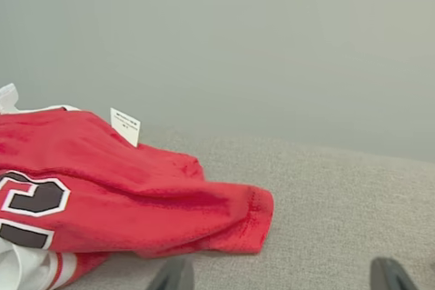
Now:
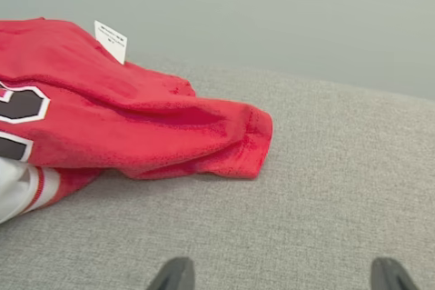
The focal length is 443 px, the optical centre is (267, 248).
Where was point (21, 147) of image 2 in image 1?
[43, 238]
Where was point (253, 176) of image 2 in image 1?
[256, 251]
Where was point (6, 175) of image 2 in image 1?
[29, 262]
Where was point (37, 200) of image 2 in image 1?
[56, 282]
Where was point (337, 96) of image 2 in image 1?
[336, 165]
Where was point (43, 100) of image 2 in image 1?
[63, 192]
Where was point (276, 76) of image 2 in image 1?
[278, 146]
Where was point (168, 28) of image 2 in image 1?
[178, 94]
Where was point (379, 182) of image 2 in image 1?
[375, 253]
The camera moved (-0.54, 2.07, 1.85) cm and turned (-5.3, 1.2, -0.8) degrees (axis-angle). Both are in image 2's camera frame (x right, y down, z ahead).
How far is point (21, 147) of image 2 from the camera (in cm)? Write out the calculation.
In image 1: (43, 238)
Lens distortion: small
Corrected for the turn = (43, 238) rotated by (5.3, -1.2, 0.8) degrees = (30, 193)
Shift in y = 193 - 147 = 46 px
Pixels from centre = 193 - 248 = -55 px
Depth = (focal length · move down - pixels from centre · move ahead) / shift = (443 · 2.07 - (-55) · 1.85) / 46 = (917.01 - (-101.75)) / 46 = 1018.76 / 46 = 22.1 cm
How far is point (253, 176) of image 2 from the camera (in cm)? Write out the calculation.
In image 1: (256, 251)
Lens distortion: small
Corrected for the turn = (256, 251) rotated by (5.3, -1.2, 0.8) degrees = (247, 210)
Shift in y = 210 - 176 = 34 px
Pixels from centre = 210 - 248 = -38 px
Depth = (focal length · move down - pixels from centre · move ahead) / shift = (443 · 2.07 - (-38) · 1.85) / 34 = (917.01 - (-70.3)) / 34 = 987.31 / 34 = 29.0 cm
